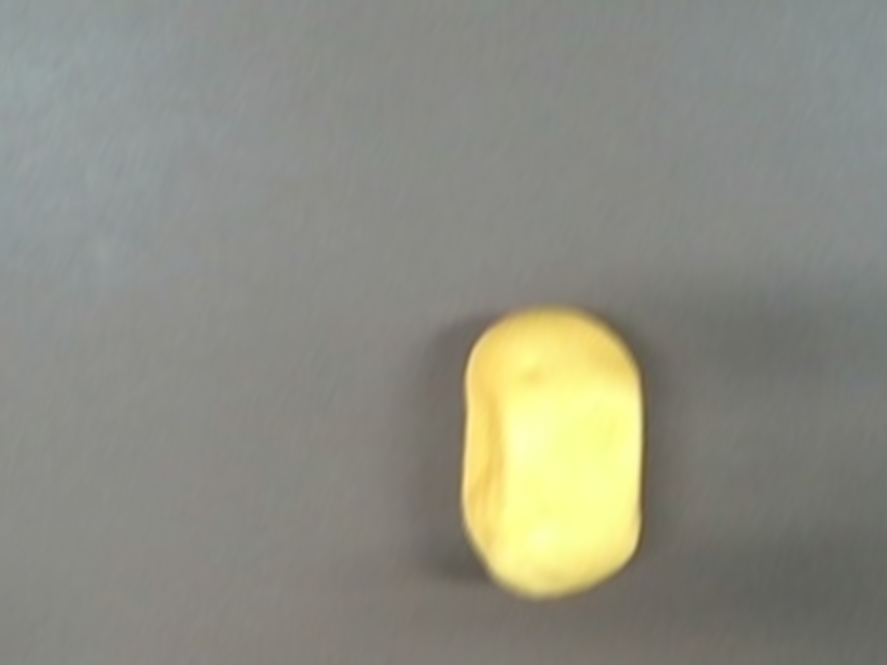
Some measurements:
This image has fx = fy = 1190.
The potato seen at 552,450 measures six centimetres across.
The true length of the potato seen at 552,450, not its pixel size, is nine centimetres.
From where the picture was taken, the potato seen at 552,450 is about thirty-seven centimetres away.
